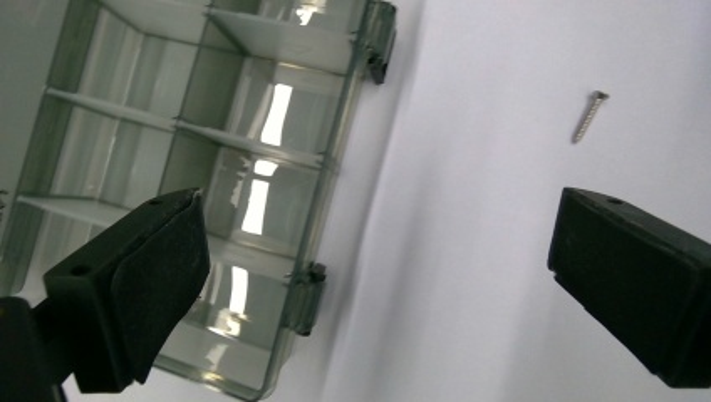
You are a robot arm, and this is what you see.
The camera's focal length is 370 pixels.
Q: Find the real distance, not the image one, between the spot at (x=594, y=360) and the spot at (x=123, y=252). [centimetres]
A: Just about 18.9 centimetres.
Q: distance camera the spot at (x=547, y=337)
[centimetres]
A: I'd estimate 16.5 centimetres.
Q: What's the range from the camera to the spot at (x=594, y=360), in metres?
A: 0.162 metres or so.
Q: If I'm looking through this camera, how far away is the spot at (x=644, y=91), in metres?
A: The spot at (x=644, y=91) sits about 0.165 metres away.
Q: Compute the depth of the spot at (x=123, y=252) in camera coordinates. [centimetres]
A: Around 6.4 centimetres.
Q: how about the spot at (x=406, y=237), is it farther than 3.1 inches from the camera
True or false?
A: True.
